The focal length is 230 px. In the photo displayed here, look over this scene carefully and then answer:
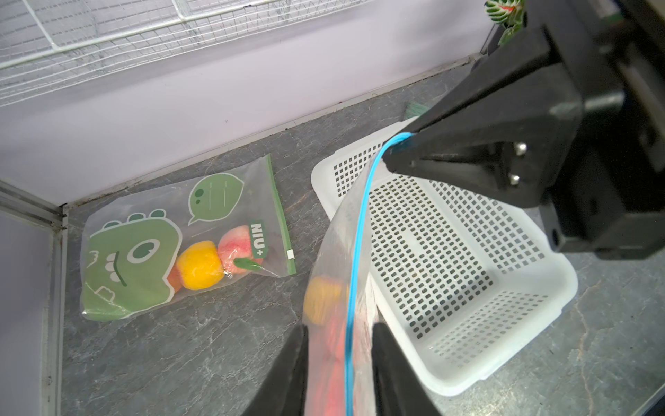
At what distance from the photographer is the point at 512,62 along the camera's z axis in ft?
0.29

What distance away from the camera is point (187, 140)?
1.739 feet

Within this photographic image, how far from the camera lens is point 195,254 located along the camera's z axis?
36.9 cm

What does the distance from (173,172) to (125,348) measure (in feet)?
1.03

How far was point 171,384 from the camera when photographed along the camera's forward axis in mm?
355

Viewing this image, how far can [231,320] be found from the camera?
0.39 m

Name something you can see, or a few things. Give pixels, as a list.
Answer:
- yellow fruit (320, 299)

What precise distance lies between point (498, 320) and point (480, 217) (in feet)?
0.52

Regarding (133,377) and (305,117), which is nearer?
(133,377)

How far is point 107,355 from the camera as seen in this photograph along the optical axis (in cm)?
37.1

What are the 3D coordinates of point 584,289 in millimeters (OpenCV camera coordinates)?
(441, 140, 413)

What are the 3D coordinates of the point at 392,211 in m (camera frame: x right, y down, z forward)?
(0.116, 0.013, 0.472)

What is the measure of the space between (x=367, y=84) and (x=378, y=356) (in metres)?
0.65

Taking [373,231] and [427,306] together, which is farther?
[373,231]

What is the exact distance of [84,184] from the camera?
0.50 m

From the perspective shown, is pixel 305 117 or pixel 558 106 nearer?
pixel 558 106

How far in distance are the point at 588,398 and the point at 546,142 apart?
495 millimetres

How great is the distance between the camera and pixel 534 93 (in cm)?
7.9
